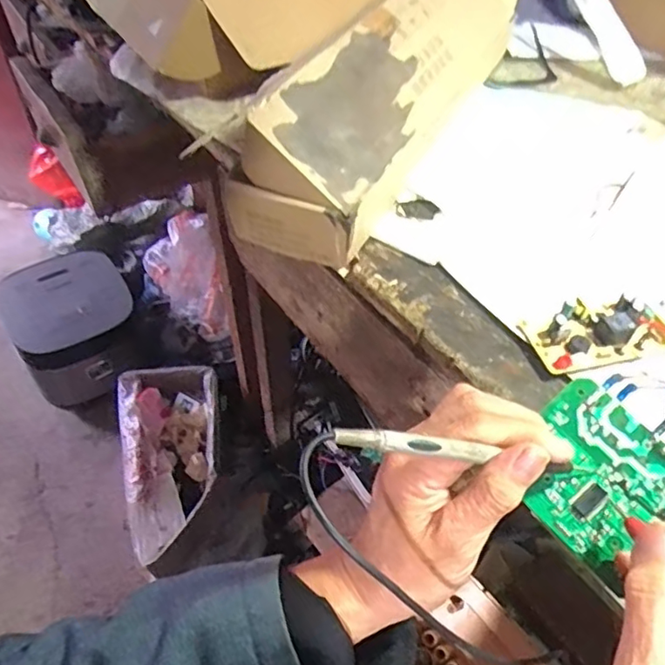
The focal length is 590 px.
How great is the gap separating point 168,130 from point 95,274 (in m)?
0.700

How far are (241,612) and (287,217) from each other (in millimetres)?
256

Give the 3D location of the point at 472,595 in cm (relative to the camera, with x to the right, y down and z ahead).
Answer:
(9.1, 17.1, 37.9)

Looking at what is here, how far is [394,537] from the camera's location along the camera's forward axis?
0.296m

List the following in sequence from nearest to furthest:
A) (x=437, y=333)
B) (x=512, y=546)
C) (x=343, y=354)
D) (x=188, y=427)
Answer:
(x=437, y=333)
(x=512, y=546)
(x=343, y=354)
(x=188, y=427)

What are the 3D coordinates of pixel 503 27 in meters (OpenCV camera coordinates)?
(0.183, -0.327, 0.631)

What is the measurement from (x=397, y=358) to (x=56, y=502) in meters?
0.977

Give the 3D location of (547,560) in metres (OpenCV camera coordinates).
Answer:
(0.164, 0.174, 0.444)

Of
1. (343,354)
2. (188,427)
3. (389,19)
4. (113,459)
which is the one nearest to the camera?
(389,19)

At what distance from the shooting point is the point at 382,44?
1.617ft

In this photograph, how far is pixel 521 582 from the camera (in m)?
0.445

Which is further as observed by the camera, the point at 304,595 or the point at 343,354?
the point at 343,354

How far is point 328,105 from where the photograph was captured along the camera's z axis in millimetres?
440

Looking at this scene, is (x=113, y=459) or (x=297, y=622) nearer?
(x=297, y=622)

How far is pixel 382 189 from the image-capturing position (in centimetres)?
46.1

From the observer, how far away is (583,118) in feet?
1.918

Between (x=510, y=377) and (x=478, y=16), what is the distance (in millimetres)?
397

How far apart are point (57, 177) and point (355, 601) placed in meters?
1.543

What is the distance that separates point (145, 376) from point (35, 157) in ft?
2.522

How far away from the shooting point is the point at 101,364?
122.7 cm

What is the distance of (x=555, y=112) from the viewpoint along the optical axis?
59.3 cm

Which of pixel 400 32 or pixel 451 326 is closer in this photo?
pixel 451 326

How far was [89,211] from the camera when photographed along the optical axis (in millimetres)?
1446
